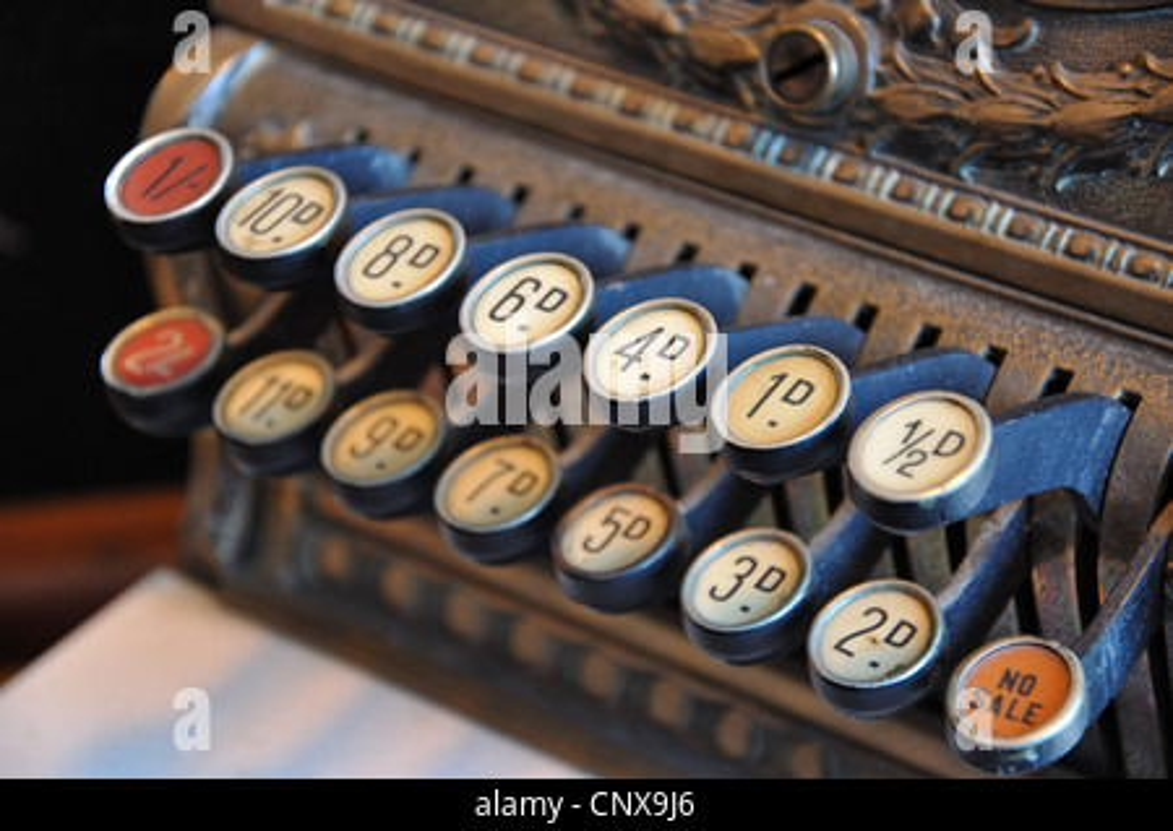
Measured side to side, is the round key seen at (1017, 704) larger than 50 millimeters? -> no
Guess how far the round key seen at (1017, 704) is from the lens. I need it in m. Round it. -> 0.45
